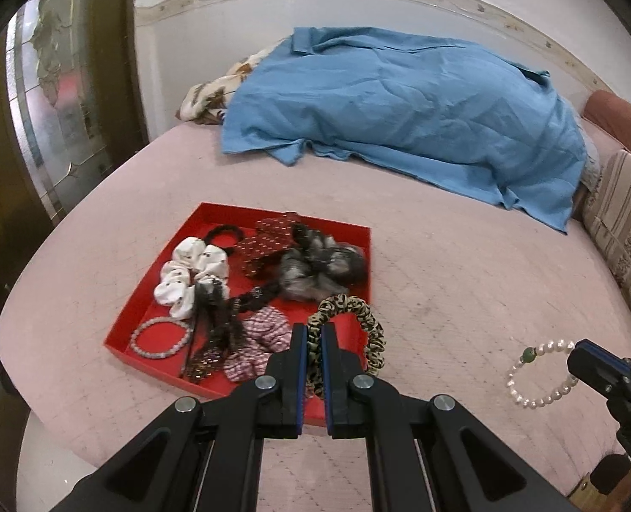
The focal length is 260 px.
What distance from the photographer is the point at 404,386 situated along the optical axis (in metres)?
0.213

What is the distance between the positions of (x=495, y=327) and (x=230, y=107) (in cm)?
70.0

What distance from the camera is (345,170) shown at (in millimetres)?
518

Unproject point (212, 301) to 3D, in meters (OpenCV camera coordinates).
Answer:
(-0.095, 0.042, 0.224)

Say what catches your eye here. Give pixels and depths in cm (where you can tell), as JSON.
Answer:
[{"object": "bed", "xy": [465, 284], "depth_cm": 31.3}, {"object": "bead bracelet", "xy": [160, 339]}, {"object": "blue sheet", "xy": [401, 107], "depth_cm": 47.4}, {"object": "red tray", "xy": [361, 234], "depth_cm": 32.8}, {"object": "leopard-print scrunchie", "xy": [368, 322]}, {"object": "striped cushion", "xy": [626, 234]}]

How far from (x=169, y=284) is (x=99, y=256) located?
197 millimetres

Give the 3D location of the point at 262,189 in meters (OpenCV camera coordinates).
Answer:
(-0.092, -0.115, 0.434)

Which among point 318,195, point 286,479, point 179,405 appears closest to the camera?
point 179,405

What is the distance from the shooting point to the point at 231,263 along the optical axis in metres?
0.301

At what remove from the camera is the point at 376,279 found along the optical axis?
0.311 m

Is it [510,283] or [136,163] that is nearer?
[510,283]

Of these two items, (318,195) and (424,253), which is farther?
(318,195)

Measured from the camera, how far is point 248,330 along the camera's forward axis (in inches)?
8.41

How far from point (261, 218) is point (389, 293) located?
0.190 m

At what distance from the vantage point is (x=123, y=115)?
0.732m

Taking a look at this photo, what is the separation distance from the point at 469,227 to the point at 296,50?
0.692 m

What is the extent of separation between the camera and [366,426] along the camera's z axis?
0.065 meters

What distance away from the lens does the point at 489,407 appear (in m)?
0.189
